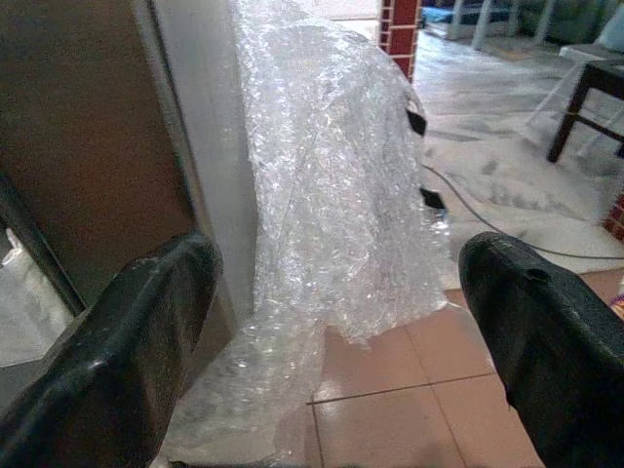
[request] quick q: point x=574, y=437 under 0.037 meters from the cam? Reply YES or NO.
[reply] NO
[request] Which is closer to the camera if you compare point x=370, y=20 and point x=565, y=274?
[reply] Point x=565, y=274 is in front.
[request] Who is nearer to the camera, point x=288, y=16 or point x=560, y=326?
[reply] Closer: point x=560, y=326
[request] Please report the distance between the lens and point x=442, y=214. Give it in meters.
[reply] Approximately 0.299 meters.
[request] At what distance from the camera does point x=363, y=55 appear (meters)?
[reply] Close to 0.267 meters.
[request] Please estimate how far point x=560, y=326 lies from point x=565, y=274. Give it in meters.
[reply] 0.013 meters
